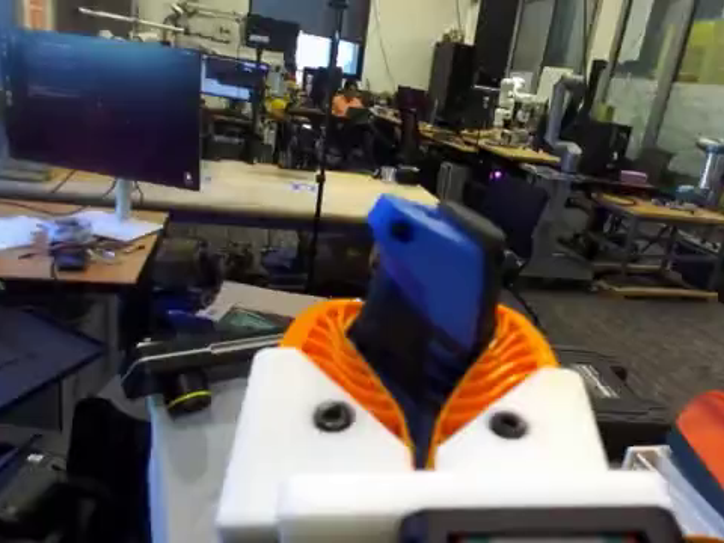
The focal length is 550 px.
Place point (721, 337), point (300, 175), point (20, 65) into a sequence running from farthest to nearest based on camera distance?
point (721, 337)
point (300, 175)
point (20, 65)

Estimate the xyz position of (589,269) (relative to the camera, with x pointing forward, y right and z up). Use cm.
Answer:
(349.3, 148.4, 1.4)

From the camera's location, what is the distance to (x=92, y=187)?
6.096ft

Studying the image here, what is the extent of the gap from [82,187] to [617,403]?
1.714 meters

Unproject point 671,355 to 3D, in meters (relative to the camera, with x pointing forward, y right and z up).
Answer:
(2.826, 1.659, -0.451)

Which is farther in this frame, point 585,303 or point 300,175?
point 585,303

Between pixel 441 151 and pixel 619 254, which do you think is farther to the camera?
pixel 441 151

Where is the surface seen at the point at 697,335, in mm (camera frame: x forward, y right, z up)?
(3120, 1993, -383)

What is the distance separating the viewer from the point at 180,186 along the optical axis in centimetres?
149.6

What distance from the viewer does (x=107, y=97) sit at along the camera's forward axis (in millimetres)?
1471

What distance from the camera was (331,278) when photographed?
101.01 inches

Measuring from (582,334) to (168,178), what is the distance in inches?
90.62

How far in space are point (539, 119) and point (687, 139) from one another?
54.74 inches

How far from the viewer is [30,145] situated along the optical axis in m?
1.585

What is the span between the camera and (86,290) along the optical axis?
1.215 meters

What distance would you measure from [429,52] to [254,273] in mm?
3621

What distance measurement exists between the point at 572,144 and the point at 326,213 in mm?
2004

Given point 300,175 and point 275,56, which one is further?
point 275,56

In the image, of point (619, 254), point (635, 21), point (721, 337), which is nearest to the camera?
point (721, 337)

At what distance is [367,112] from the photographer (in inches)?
182.44

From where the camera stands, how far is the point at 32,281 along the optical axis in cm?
116.7

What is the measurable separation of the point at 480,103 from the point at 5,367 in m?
4.323

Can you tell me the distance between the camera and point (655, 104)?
176.42 inches
